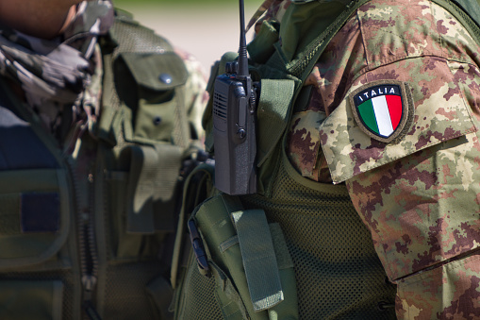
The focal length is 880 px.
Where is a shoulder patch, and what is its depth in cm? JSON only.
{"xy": [383, 109], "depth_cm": 94.4}
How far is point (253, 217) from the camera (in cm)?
105.8
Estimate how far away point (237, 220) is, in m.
1.059
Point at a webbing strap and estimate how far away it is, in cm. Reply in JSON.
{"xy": [258, 259], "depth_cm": 104.1}
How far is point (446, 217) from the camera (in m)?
0.917
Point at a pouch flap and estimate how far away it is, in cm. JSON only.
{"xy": [378, 153], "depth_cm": 93.6}
